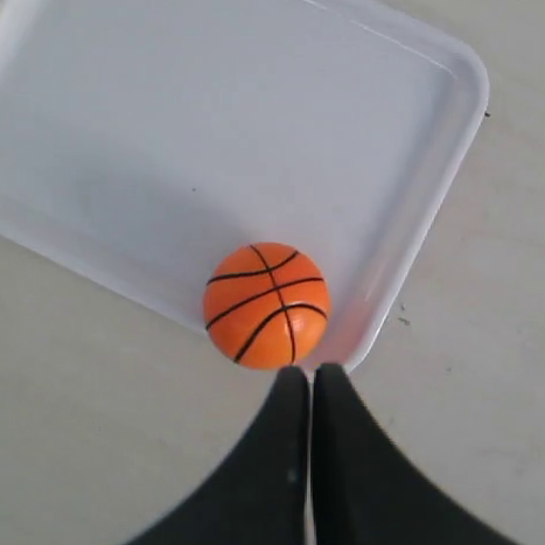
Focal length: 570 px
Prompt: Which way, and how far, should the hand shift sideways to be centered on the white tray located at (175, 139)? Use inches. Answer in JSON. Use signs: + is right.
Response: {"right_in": -2.8}

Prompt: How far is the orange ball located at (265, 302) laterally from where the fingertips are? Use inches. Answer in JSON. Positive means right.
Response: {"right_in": -0.7}

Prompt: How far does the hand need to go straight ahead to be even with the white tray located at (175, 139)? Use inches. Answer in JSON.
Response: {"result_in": 8.6}

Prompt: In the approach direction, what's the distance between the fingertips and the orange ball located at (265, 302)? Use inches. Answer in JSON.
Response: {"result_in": 4.9}

